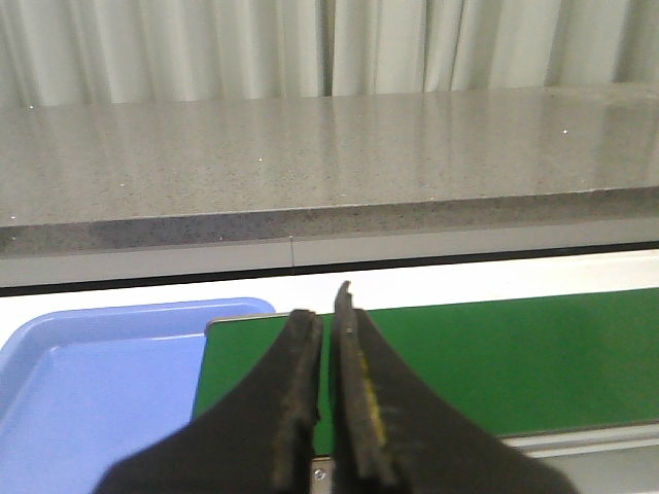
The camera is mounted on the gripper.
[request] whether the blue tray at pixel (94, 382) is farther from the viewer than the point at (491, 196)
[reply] No
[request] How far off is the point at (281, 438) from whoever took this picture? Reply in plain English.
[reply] The point at (281, 438) appears at a camera distance of 67 millimetres.
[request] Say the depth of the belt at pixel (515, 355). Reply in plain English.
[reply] The belt at pixel (515, 355) appears at a camera distance of 402 millimetres.
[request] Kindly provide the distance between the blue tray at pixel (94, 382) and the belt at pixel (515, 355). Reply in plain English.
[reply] A straight line from the blue tray at pixel (94, 382) to the belt at pixel (515, 355) would be 383 millimetres long.
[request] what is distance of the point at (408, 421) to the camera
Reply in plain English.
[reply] From where the picture was taken, the point at (408, 421) is about 71 millimetres away.
